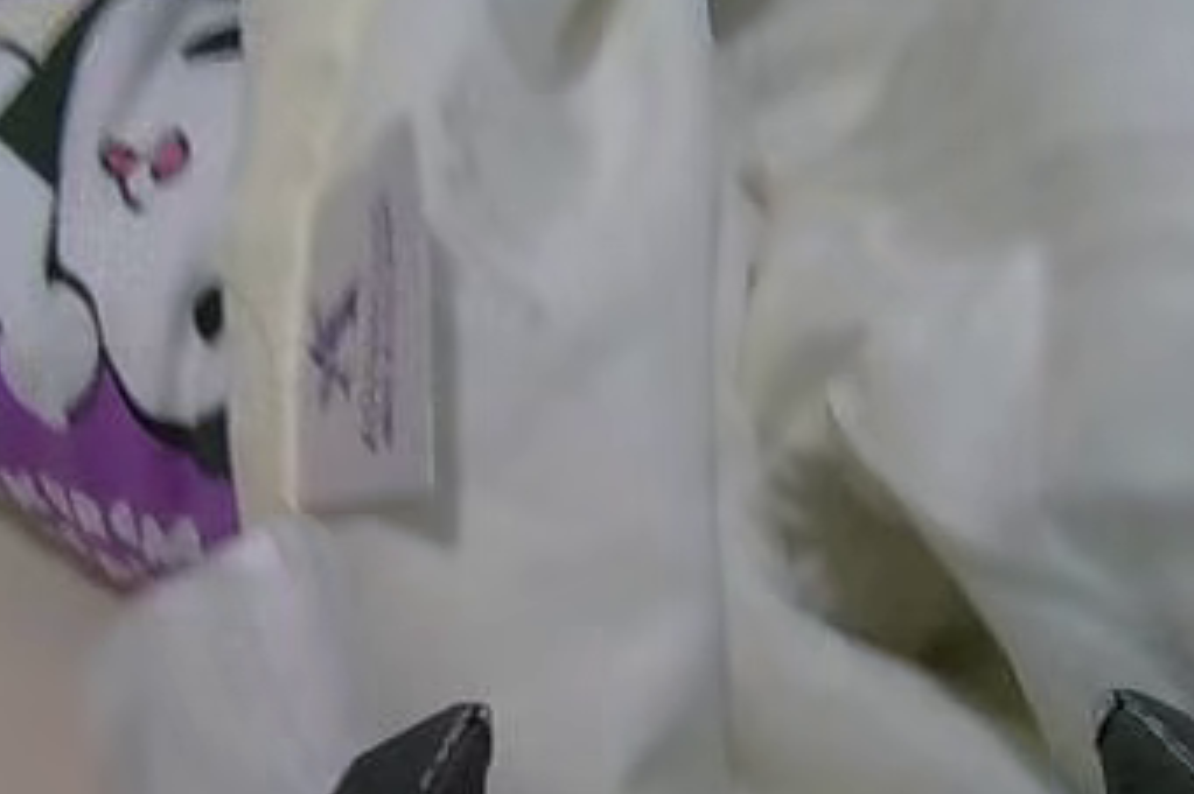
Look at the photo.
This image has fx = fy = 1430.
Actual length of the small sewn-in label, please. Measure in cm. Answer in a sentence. Based on the photo, the length of the small sewn-in label is estimated at 4.3 cm.
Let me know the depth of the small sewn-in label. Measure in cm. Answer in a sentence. The camera sees the small sewn-in label at a depth of 17.9 cm.
